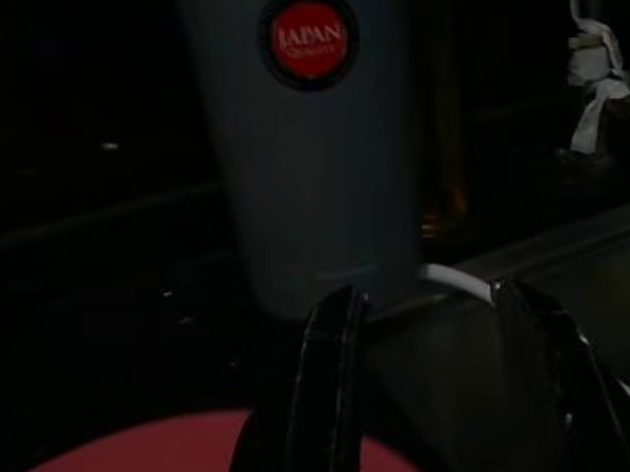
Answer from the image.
z offset the spot at pixel x=244, y=224 from the spot at pixel x=316, y=347 = 26.9 cm
viewer distance to the spot at pixel x=574, y=239 = 45.0 cm
the spot at pixel x=244, y=224 distance from the spot at pixel x=300, y=39 = 11.0 cm
the spot at pixel x=300, y=39 camera depth = 29.2 cm
the spot at pixel x=250, y=243 or the spot at pixel x=133, y=210 in front = the spot at pixel x=250, y=243
viewer distance to the spot at pixel x=602, y=17 = 45.8 cm
